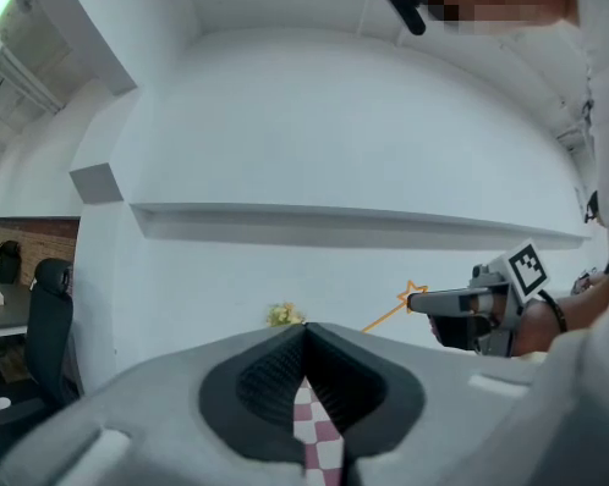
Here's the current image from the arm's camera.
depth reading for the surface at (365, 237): 0.905 m
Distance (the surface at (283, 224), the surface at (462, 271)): 1.092 m
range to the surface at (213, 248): 0.865 m
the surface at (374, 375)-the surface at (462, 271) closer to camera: the surface at (374, 375)
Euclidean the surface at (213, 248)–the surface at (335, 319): 0.691 m
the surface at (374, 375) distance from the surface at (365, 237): 0.903 m
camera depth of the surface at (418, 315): 0.863 m
